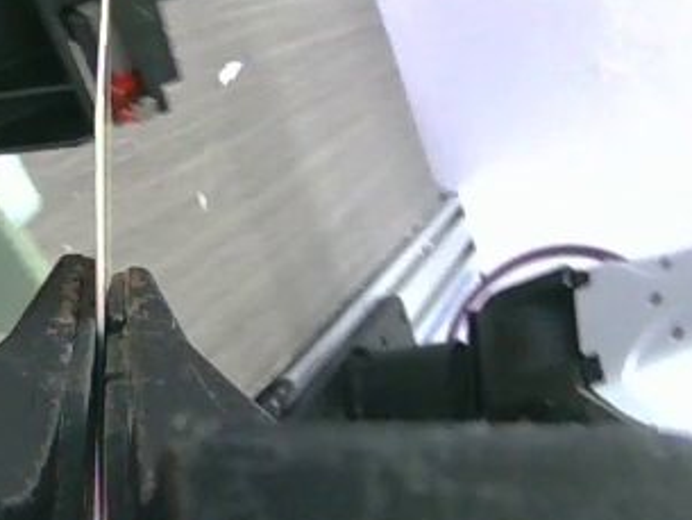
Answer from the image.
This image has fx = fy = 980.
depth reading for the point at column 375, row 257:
0.651 metres
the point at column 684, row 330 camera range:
0.453 metres
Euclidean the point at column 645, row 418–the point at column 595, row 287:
0.060 metres
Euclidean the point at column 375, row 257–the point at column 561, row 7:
0.250 metres
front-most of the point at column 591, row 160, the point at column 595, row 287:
the point at column 595, row 287
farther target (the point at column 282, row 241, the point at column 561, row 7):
the point at column 561, row 7
